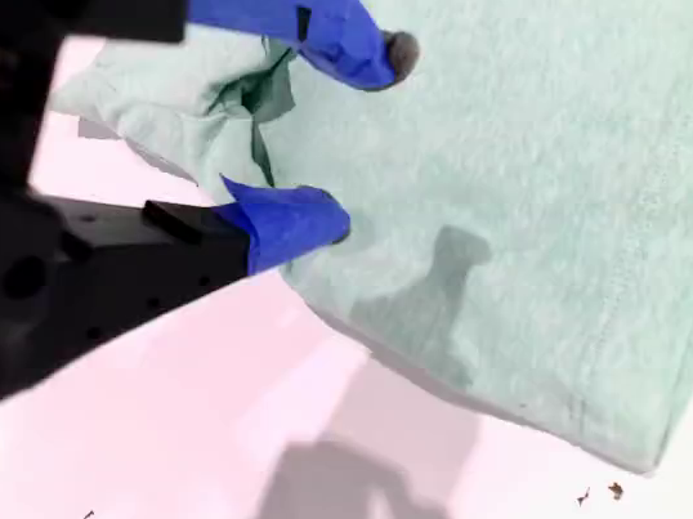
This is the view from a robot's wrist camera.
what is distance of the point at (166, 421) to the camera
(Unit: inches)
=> 7.4 in
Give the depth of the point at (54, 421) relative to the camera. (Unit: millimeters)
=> 219 mm
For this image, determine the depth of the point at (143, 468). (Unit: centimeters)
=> 18.8 cm
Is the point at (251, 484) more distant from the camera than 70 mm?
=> yes
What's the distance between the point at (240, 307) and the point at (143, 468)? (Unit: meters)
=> 0.062 m
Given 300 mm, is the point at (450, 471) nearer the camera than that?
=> yes
